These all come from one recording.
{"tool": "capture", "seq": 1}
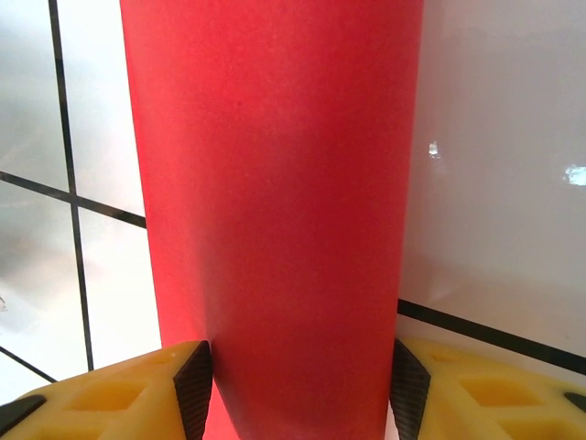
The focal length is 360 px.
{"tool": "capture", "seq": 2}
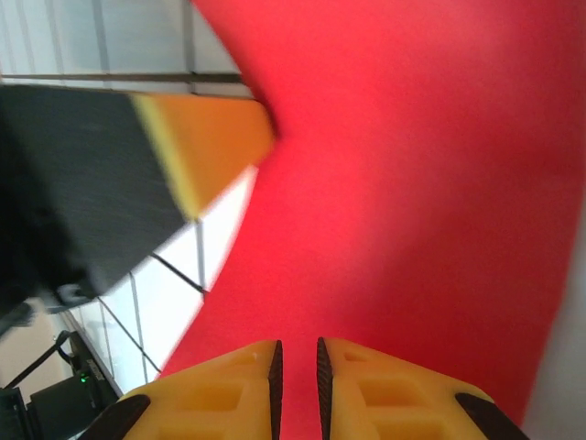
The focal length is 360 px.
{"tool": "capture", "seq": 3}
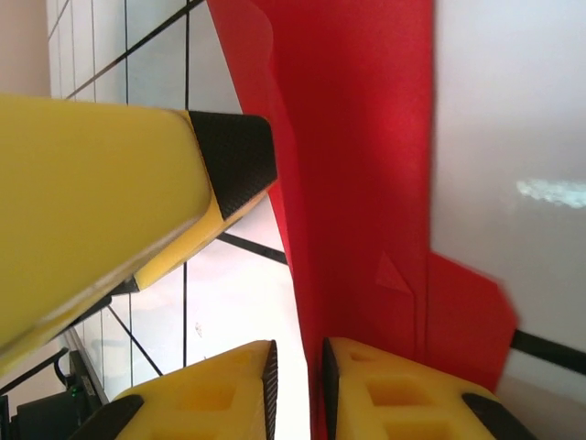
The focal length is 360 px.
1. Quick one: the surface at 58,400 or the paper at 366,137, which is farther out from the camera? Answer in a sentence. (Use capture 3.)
I think the surface at 58,400.
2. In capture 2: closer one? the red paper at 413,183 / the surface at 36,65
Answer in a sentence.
The red paper at 413,183 is closer to the camera.
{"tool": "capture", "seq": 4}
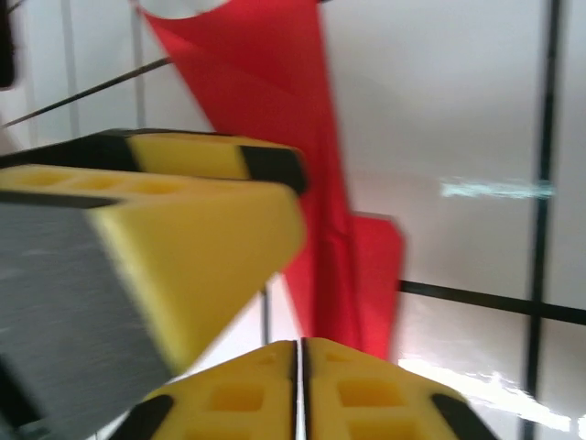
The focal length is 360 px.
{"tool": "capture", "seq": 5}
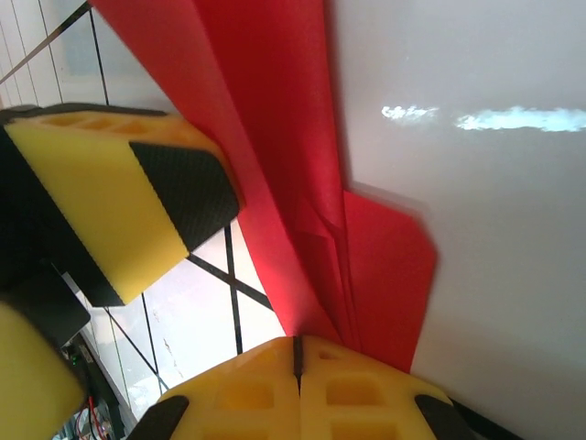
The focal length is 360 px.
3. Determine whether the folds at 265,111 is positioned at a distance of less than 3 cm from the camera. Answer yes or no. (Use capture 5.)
no
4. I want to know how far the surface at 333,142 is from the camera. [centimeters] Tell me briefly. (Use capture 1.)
About 6.2 cm.
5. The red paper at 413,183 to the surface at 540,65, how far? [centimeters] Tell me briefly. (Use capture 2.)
About 3.3 cm.
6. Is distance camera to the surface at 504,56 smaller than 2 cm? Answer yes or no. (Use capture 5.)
no
